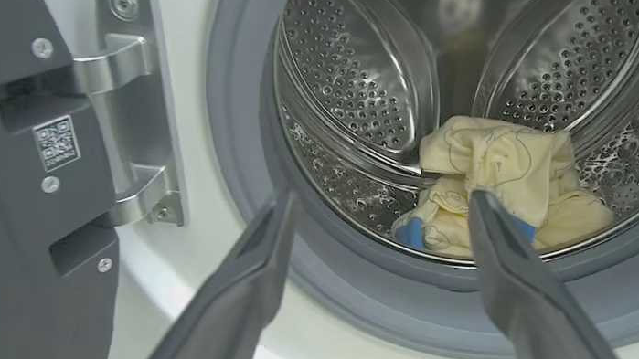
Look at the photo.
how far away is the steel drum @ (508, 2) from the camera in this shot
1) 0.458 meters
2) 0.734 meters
1

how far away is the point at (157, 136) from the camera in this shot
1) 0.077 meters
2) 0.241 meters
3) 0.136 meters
2

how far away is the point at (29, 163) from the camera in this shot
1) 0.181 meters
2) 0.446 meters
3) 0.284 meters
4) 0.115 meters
1

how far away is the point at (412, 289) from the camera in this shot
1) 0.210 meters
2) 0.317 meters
2

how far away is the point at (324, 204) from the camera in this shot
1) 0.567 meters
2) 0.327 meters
2

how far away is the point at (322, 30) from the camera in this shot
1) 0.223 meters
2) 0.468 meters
2

